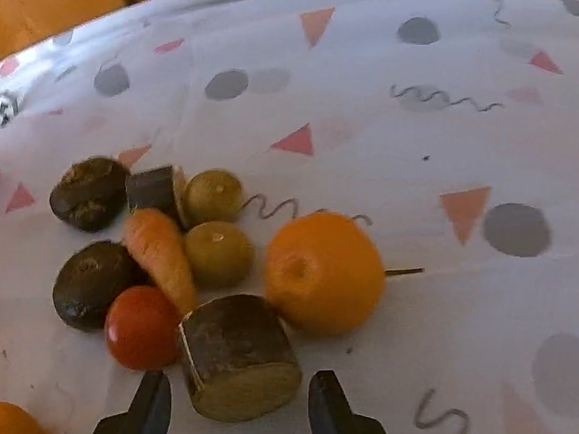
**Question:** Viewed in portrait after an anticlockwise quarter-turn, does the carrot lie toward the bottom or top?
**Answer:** bottom

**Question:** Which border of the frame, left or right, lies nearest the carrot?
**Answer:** left

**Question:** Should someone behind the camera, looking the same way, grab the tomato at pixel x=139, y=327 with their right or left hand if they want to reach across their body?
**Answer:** right

